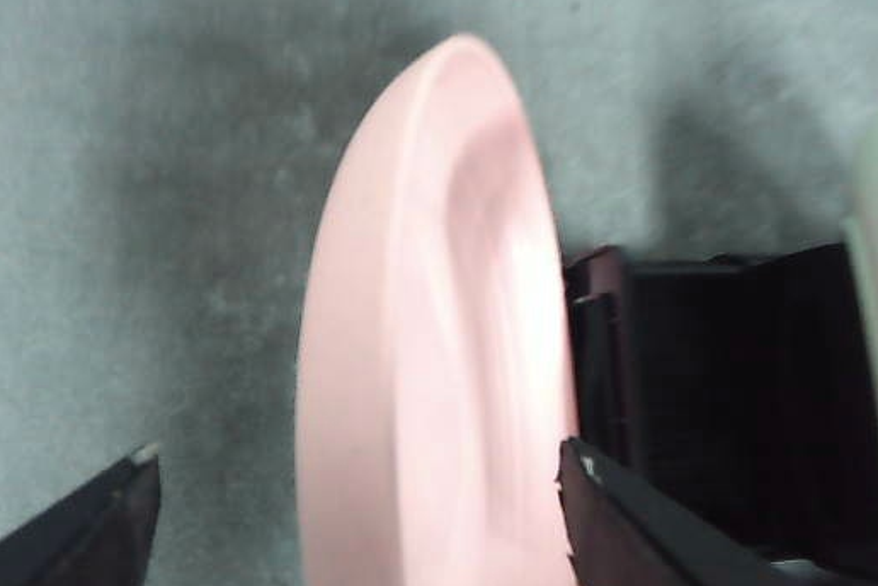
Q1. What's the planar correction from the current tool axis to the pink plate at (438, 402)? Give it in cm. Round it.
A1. Right: 2 cm, down: 5 cm.

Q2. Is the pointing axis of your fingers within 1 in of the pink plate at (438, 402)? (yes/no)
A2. No.

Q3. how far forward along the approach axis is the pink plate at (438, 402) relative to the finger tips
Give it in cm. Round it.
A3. Around 11 cm.

